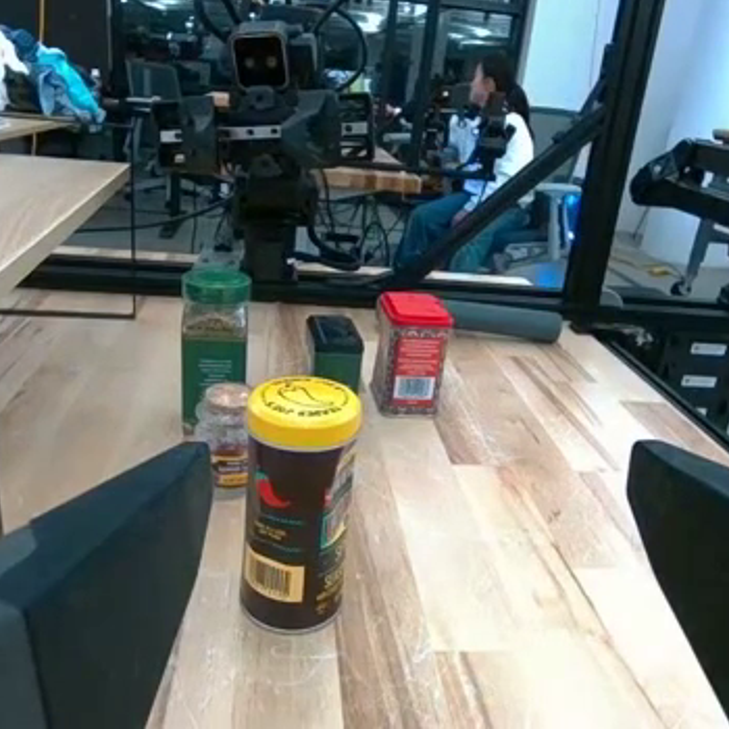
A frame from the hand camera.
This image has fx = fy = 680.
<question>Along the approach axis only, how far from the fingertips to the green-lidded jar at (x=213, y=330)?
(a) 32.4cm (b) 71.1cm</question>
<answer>a</answer>
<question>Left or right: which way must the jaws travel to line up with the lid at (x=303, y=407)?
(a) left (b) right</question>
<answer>a</answer>
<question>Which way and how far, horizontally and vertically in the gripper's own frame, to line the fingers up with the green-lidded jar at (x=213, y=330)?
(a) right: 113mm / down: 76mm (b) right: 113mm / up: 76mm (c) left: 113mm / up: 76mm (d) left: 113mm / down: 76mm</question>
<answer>d</answer>
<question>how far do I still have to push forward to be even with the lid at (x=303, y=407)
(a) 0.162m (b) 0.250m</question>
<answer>a</answer>
